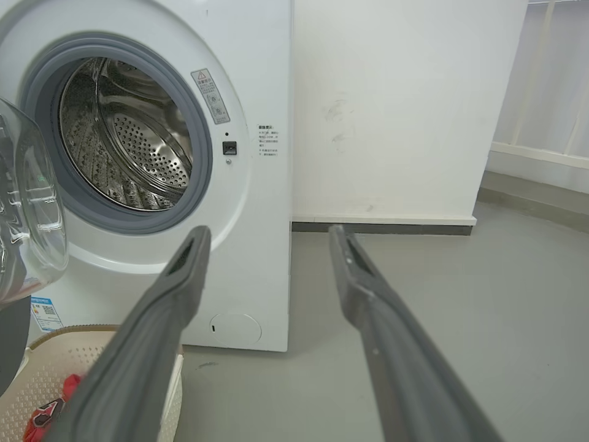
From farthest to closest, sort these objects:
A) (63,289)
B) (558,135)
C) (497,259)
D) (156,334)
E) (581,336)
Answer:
1. (558,135)
2. (497,259)
3. (581,336)
4. (63,289)
5. (156,334)

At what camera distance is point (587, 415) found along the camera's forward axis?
1.977 ft

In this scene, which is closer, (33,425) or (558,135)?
(33,425)

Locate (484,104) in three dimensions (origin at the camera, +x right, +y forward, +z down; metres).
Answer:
(0.598, 1.004, -0.371)

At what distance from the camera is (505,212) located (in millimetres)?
1388

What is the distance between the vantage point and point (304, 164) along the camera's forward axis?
43.52 inches

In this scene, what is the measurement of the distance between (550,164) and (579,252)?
57.9 centimetres

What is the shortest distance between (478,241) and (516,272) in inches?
7.46

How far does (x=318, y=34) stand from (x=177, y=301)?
1.023 metres

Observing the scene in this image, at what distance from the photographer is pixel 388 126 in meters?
1.038

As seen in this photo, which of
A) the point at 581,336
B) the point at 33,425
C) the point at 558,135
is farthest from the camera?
the point at 558,135

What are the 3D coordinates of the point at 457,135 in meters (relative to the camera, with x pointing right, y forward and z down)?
(0.536, 1.051, -0.284)

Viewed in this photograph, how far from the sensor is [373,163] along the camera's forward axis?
1.096m

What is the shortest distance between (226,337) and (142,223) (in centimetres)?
31.3

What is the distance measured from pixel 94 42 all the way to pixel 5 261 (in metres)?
0.333

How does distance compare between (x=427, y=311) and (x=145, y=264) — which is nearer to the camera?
(x=145, y=264)

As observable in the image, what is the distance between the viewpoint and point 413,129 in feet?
3.419

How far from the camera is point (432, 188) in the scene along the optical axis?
1.136 meters

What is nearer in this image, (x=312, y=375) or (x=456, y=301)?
(x=312, y=375)

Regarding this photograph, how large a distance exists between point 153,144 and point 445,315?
37.24 inches

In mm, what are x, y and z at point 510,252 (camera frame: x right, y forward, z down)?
(747, 1114, 107)

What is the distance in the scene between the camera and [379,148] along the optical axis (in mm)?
1073

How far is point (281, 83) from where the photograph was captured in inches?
16.63
